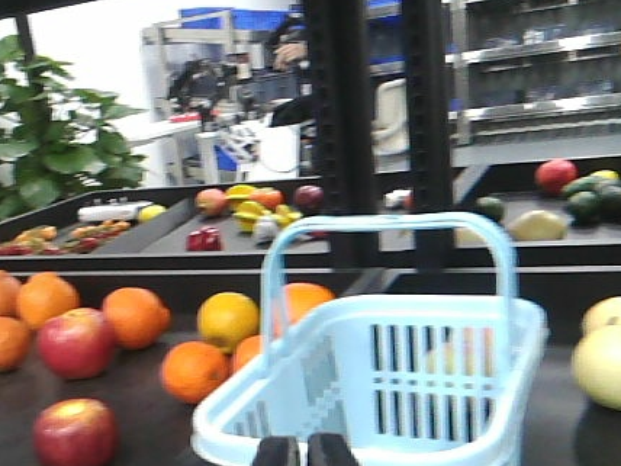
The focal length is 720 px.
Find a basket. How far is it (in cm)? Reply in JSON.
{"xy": [431, 375], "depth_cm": 63.5}
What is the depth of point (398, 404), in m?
0.681
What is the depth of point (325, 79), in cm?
98.6
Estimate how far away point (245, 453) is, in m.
0.413
